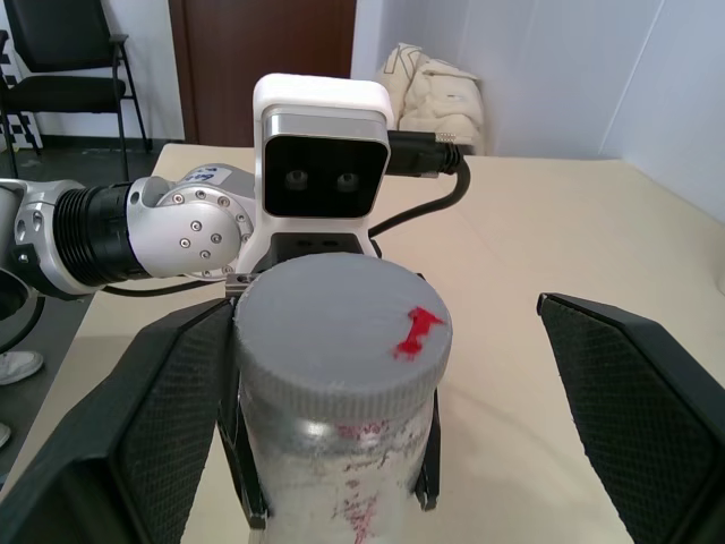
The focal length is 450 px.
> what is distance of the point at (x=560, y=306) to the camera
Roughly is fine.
Approx. 10 cm
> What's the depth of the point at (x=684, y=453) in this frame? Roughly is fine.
Approx. 6 cm
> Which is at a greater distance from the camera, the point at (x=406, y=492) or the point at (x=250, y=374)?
The point at (x=406, y=492)
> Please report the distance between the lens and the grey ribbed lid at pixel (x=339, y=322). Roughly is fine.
Approx. 9 cm
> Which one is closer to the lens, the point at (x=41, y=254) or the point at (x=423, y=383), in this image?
The point at (x=423, y=383)
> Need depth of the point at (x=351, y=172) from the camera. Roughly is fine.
Approx. 15 cm
